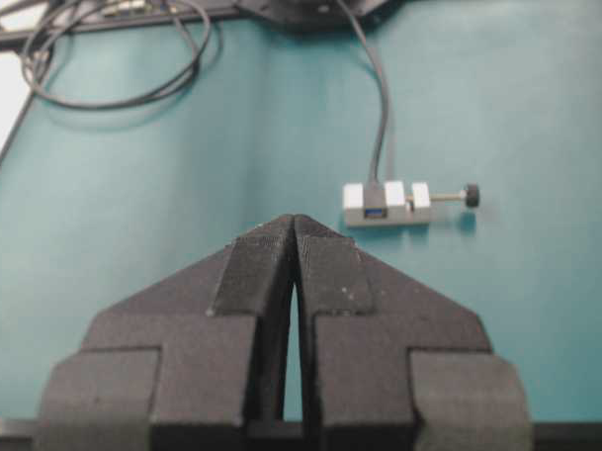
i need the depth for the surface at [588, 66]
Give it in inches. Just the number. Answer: 24.3
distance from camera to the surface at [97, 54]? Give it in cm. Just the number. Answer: 71.4
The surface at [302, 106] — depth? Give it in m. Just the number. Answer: 0.610
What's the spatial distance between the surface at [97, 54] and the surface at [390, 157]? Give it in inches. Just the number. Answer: 14.7
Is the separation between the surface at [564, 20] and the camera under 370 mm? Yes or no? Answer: no
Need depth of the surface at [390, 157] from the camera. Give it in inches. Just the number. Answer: 21.3
